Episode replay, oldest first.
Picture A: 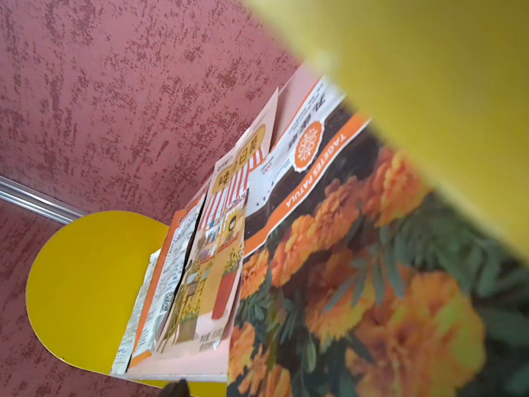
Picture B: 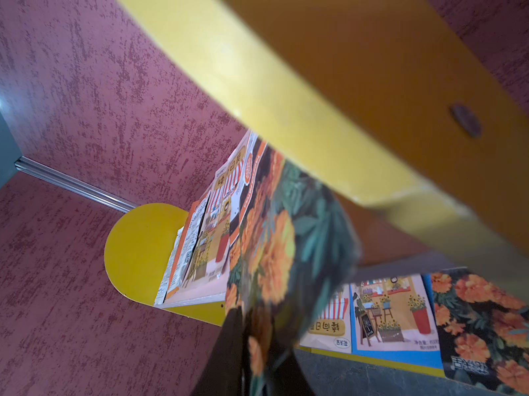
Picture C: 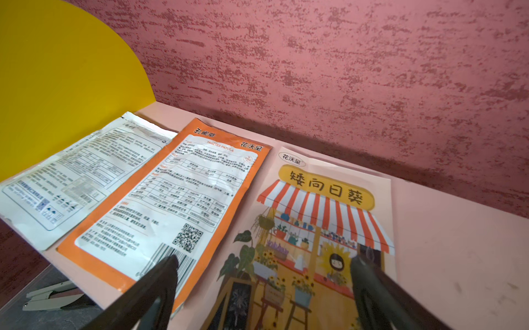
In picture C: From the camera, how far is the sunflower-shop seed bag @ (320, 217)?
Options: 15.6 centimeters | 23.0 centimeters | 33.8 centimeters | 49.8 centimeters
15.6 centimeters

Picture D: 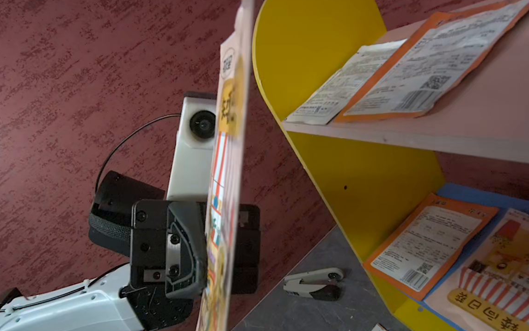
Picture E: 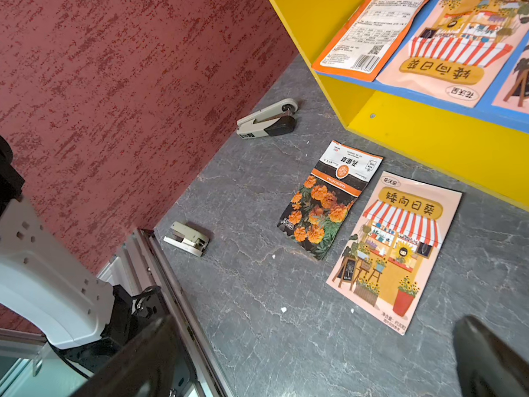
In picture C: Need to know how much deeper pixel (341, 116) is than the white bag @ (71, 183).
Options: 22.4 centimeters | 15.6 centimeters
15.6 centimeters

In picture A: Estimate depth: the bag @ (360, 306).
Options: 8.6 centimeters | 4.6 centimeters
8.6 centimeters

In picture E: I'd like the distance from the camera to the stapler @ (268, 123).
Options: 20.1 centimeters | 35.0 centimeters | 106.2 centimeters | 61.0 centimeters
61.0 centimeters

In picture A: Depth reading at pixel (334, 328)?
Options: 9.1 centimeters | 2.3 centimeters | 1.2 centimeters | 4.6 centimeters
9.1 centimeters

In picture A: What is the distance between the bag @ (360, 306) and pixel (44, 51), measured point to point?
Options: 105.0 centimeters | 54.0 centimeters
54.0 centimeters

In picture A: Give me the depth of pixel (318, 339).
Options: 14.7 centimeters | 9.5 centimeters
9.5 centimeters

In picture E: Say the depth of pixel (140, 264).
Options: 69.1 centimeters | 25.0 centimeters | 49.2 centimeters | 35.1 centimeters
69.1 centimeters

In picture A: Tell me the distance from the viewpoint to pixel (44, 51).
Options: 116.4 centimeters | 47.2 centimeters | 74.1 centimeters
47.2 centimeters

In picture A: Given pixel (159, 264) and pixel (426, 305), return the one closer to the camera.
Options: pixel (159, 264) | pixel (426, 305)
pixel (426, 305)

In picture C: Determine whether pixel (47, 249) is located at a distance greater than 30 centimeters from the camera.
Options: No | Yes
No

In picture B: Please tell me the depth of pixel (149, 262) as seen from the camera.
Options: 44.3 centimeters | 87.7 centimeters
44.3 centimeters

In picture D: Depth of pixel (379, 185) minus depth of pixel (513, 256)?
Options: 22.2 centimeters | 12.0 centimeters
12.0 centimeters

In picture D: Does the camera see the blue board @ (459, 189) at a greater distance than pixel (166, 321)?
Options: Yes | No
Yes

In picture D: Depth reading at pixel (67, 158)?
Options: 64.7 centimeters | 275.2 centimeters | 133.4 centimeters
64.7 centimeters

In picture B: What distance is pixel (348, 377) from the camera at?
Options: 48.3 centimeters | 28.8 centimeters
48.3 centimeters

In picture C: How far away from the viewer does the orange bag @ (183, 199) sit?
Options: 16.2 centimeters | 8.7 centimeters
16.2 centimeters

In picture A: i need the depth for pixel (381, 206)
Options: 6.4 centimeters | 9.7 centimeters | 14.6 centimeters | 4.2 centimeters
9.7 centimeters

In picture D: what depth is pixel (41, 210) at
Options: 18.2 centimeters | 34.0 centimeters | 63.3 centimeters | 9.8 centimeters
63.3 centimeters

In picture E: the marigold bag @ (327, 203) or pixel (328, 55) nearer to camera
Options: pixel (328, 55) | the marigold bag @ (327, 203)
pixel (328, 55)

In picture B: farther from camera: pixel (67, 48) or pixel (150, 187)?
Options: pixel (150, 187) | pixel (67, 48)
pixel (150, 187)

